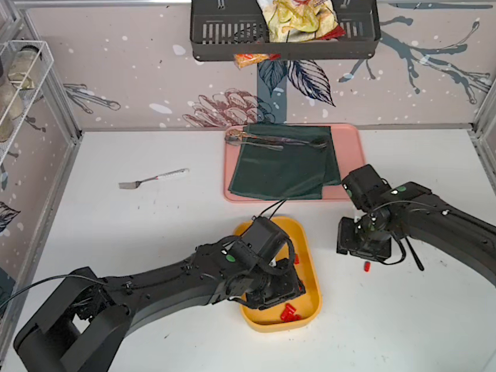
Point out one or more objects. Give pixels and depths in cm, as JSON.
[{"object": "black tongs on tray", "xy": [234, 134], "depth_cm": 121.3}, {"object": "dark green folded cloth", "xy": [274, 161], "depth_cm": 115.3}, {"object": "silver metal fork", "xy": [134, 184], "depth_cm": 110.3}, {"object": "black wire hanging basket", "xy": [221, 32], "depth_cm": 108.1}, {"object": "clear pale spice jar", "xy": [22, 62], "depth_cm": 87.1}]
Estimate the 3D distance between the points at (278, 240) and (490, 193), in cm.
69.3
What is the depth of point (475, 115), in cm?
125.2
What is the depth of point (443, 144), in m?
1.204
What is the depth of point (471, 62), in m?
1.137
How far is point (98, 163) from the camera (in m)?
1.179
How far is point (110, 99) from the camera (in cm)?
121.1
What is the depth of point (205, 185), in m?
1.097
